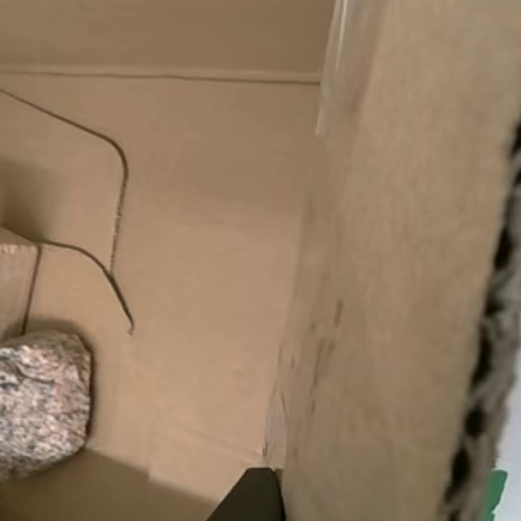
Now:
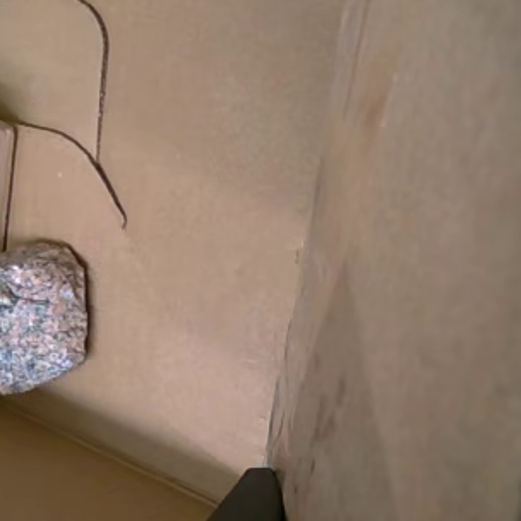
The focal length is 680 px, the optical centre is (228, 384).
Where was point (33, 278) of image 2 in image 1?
[41, 358]
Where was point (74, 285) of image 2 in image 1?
[80, 368]
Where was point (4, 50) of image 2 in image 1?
[33, 177]
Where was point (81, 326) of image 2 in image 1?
[83, 409]
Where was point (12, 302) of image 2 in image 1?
[19, 380]
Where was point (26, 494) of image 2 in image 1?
out of view
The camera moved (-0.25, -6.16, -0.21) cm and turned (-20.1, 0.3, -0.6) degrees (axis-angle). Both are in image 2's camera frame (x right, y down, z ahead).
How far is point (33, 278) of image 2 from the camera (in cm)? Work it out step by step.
Match in image 1: (41, 358)
Lens distortion: small
Without the rotation = (41, 358) rotated by (20.1, -0.3, 0.6) degrees = (24, 103)
Parallax in y = 103 - 278 = -175 px
Pixels from centre = 103 - 384 = -281 px
Depth = (focal length * move down - pixels from centre * move ahead) / parallax = (680 * (-6.16) - (-281) * (-0.21)) / (-175) = (-4188.8 - 59.01) / (-175) = -4247.81 / (-175) = 24.3 cm
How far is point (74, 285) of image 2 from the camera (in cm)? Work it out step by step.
Match in image 1: (80, 368)
Lens distortion: small
Without the rotation = (80, 368) rotated by (20.1, -0.3, 0.6) degrees = (67, 115)
Parallax in y = 115 - 285 = -170 px
Pixels from centre = 115 - 384 = -269 px
Depth = (focal length * move down - pixels from centre * move ahead) / parallax = (680 * (-6.16) - (-269) * (-0.21)) / (-170) = (-4188.8 - 56.49) / (-170) = -4245.29 / (-170) = 25.0 cm
